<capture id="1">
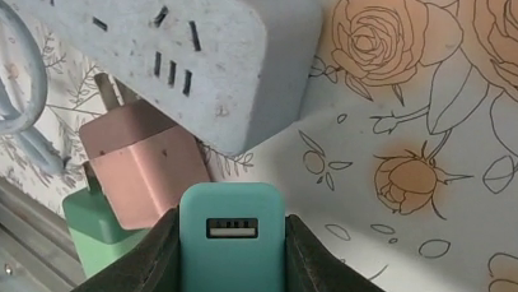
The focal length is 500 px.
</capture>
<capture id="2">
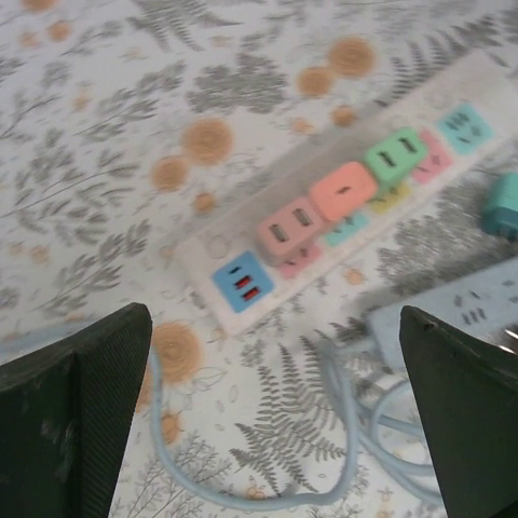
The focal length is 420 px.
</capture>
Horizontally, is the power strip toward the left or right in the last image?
right
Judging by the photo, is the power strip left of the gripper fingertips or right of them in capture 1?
left
